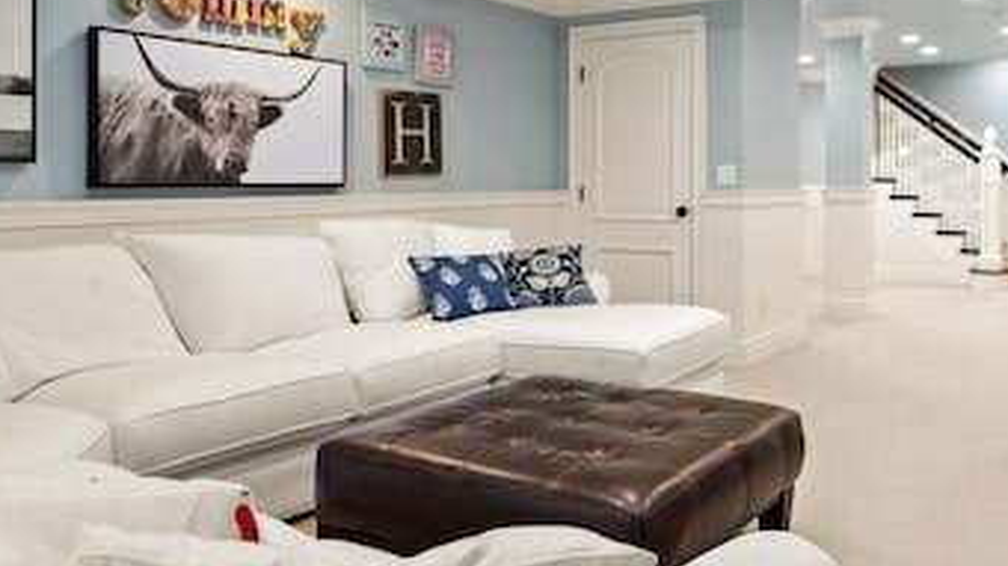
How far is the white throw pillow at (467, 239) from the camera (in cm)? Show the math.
Opposite edges: (429, 237), (515, 243)
True span ≈ 39.0 cm
Span in pixels = √((515 - 429)² + (243 - 237)²) = 86 px
Focal length ≈ 970 px
Distance from the camera = focal length · true span / span in pixels = 970 · 39.0 / 86 = 439.9 cm
